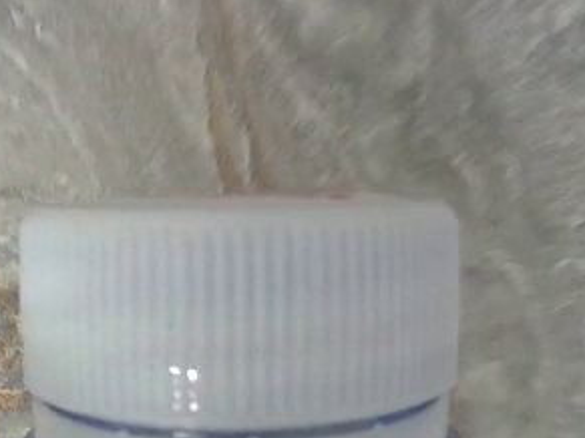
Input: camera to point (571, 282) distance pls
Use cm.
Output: 14.8 centimetres.
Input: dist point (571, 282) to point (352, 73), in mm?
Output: 55 millimetres.
